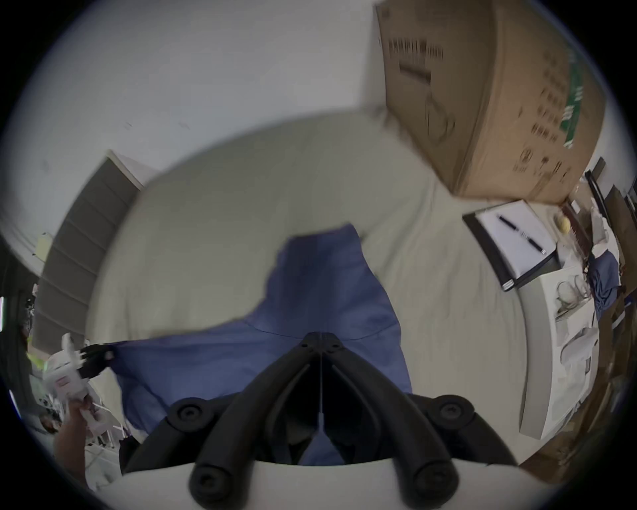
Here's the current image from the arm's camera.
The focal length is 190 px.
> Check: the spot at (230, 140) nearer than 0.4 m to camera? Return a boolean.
False
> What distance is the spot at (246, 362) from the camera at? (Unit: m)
0.245 m.
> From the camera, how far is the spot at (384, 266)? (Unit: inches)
11.0 in.
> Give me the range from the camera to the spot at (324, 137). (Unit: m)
0.507 m.
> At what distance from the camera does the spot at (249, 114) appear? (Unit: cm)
64.8 cm.
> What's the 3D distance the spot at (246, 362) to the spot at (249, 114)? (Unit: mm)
904 mm.
